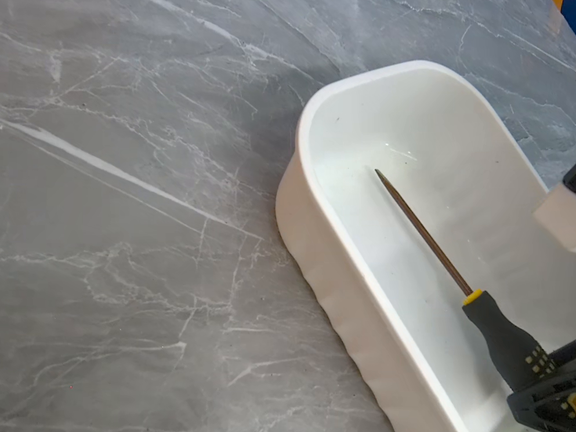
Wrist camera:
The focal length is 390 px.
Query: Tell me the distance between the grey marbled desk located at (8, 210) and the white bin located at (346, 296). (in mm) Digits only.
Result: 158
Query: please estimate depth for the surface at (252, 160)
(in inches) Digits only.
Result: 10
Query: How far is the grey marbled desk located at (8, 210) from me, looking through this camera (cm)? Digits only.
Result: 19
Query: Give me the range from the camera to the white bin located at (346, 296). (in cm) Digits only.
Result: 19
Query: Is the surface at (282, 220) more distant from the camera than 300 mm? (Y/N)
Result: N
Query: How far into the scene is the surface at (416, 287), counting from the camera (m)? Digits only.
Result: 0.25
